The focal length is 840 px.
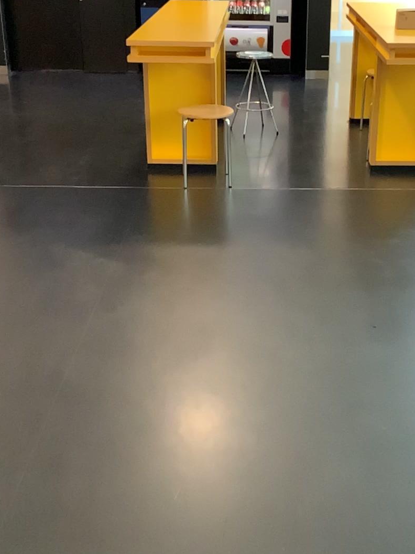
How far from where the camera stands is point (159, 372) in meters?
3.12

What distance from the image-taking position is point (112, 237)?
436cm

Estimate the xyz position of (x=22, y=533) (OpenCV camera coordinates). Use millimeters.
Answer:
(-498, 691, 2332)

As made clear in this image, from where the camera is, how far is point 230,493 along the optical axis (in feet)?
8.09

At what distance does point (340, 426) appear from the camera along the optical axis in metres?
2.76

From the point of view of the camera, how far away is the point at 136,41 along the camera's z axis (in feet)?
16.2

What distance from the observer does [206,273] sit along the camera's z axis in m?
3.94

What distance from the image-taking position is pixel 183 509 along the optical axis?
2.41m

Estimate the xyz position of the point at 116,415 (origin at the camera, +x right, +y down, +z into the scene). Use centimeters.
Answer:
(-30, 46, 286)

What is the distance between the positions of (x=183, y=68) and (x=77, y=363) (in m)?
2.34

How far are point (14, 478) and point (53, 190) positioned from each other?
2743 mm

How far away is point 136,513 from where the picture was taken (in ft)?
7.86

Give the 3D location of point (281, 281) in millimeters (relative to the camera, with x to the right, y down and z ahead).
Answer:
(342, 20, 3843)

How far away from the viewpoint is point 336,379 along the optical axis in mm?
3035
